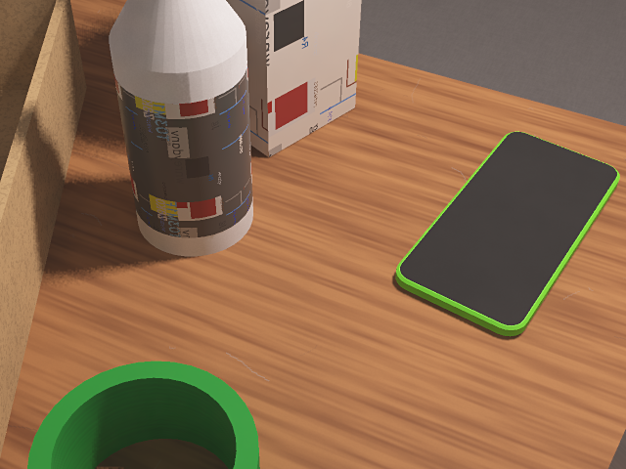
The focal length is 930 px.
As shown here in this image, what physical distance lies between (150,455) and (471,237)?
22.0cm

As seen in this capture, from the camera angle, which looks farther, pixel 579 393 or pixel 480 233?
pixel 480 233

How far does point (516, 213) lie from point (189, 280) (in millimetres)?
197

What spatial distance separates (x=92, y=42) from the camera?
689mm

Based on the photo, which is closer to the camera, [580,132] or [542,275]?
[542,275]

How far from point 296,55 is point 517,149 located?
15.4 centimetres

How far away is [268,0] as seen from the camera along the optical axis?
1.700 feet

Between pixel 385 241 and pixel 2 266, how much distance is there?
0.216 m

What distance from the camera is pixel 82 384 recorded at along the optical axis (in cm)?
40.8

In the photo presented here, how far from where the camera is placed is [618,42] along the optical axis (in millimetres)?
2364

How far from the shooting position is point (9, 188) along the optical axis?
46.0 cm

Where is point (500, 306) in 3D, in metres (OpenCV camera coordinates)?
(0.100, 0.039, 0.498)

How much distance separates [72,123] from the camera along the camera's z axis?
602 mm

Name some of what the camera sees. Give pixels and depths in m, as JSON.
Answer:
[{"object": "phone", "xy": [509, 233], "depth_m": 0.538}]

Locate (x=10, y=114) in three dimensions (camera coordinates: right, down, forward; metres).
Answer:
(-0.202, -0.080, 0.620)

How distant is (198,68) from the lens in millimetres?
446

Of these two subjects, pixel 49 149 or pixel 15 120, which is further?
pixel 15 120

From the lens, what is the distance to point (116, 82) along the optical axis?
1.547 feet
